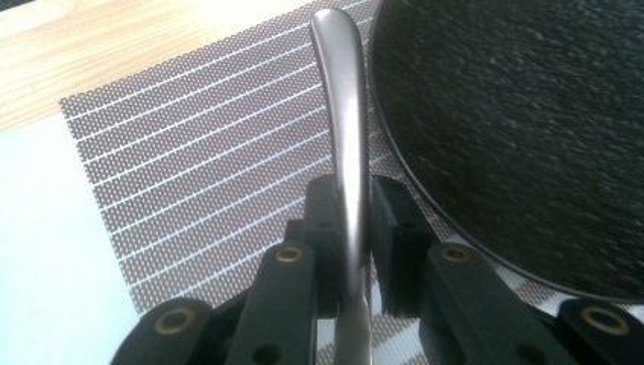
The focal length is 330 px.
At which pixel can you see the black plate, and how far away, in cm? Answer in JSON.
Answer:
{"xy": [524, 130], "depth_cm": 16.1}

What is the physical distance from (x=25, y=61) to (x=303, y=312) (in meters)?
0.22

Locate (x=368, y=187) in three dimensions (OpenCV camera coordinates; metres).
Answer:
(0.014, 0.002, 0.094)

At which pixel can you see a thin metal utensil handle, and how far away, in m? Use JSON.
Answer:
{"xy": [344, 114], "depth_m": 0.094}

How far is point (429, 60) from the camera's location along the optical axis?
0.16 meters

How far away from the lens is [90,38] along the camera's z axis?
0.19m

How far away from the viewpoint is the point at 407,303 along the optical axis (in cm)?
7.8

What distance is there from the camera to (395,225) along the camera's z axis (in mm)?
75

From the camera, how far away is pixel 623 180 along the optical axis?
0.16 metres

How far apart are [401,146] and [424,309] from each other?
3.19 inches

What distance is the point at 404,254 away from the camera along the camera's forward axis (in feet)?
0.24

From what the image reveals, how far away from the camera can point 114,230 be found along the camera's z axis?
14.5 cm

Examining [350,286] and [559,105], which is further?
[559,105]

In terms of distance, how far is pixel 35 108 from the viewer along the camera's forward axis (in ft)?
0.53

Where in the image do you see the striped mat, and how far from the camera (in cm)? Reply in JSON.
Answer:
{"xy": [190, 152], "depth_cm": 15.8}

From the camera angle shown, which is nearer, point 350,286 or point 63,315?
point 350,286

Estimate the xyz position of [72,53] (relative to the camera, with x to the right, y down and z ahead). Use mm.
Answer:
(-138, -71, 181)

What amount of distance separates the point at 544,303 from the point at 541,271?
2.9 centimetres

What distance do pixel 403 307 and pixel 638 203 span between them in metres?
0.15

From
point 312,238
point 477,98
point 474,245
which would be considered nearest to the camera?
point 312,238
